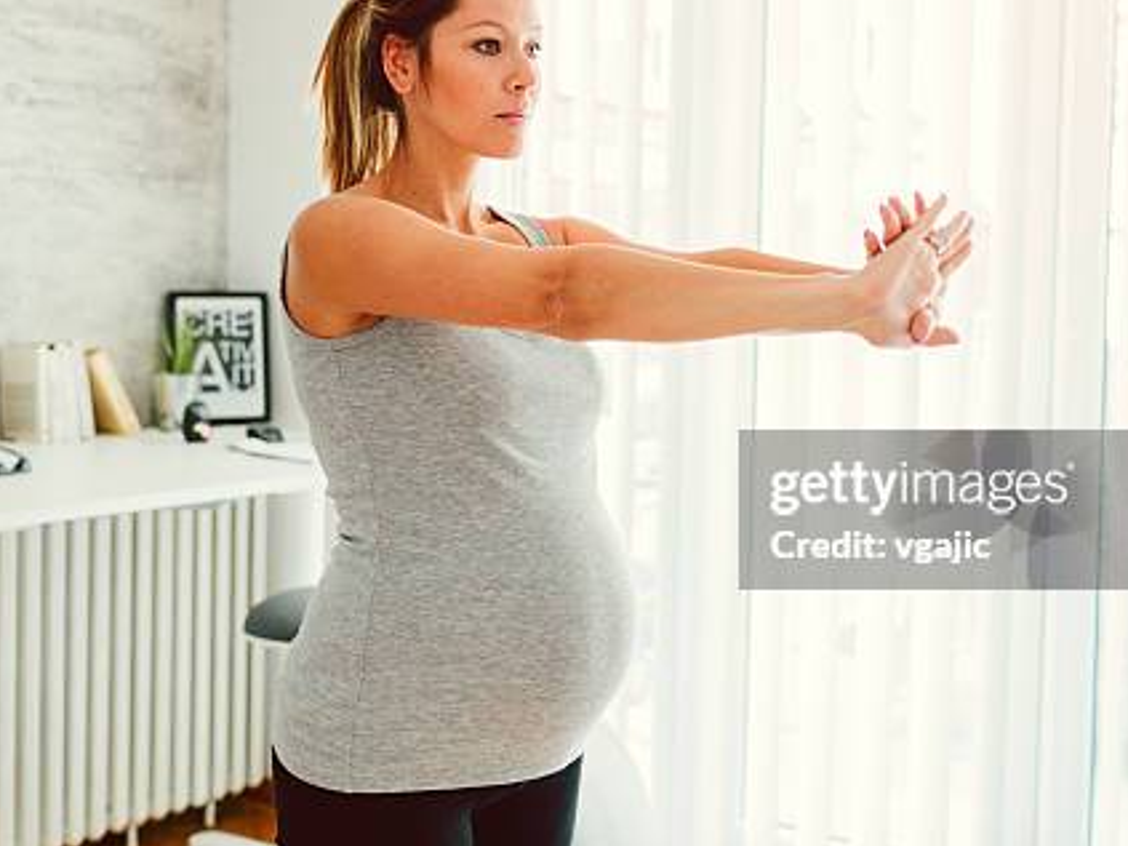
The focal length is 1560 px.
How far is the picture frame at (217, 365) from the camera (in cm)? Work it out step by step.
Edges: (217, 289), (217, 424)
Actual size ≈ 30.3 cm
Apparent size = 424 - 289 = 135 px
Distance from the camera = focal length * actual size / apparent size = 1560 * 30.3 / 135 = 350.1 cm
